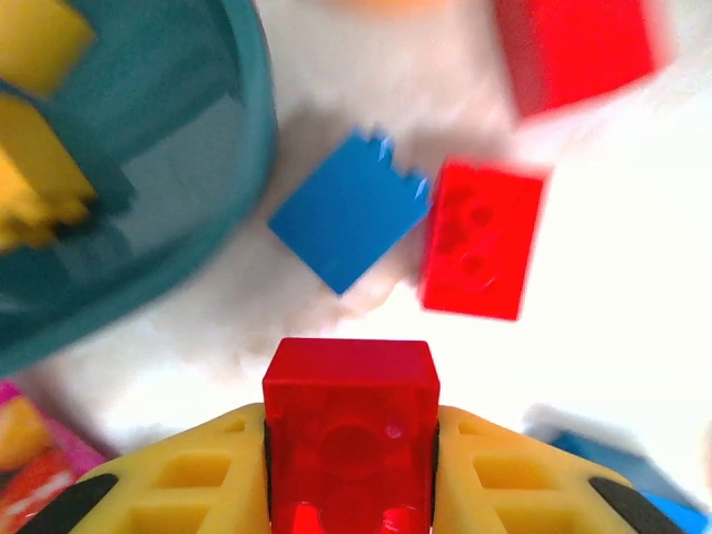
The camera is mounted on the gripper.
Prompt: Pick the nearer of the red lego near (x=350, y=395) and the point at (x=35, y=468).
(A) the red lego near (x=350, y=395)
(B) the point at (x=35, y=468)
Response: (A)

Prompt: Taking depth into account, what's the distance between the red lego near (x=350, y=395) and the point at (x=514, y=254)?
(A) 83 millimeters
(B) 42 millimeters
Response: (A)

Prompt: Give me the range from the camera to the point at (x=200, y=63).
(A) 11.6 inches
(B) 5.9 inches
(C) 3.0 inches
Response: (B)

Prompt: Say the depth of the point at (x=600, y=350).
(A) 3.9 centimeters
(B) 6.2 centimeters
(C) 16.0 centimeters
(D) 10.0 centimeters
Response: (C)

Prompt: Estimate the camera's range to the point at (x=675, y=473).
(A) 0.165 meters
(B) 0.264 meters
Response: (A)

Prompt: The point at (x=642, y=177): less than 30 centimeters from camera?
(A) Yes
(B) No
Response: (A)

